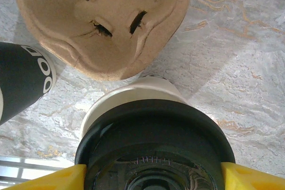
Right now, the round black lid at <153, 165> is 1.4 cm from the gripper tips.
